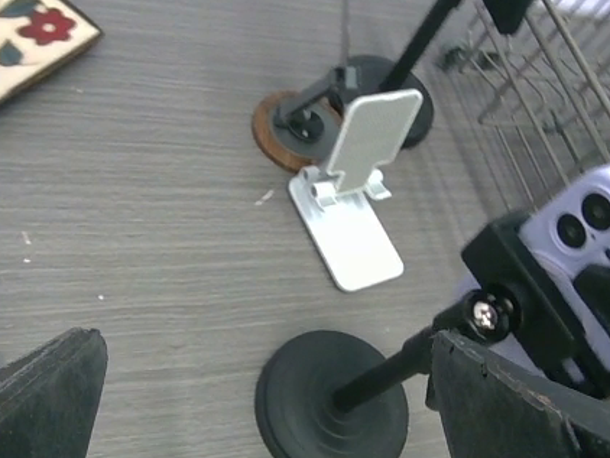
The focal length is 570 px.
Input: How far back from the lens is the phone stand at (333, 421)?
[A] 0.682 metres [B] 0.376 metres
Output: B
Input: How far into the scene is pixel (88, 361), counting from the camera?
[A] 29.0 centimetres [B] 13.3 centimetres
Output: B
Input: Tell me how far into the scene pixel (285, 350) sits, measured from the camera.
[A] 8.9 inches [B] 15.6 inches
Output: B
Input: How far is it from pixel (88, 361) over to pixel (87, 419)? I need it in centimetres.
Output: 1.4 centimetres
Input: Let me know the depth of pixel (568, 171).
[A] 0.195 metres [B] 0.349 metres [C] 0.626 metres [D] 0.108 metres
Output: C
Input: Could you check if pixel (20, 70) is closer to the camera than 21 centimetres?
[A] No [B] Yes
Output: A
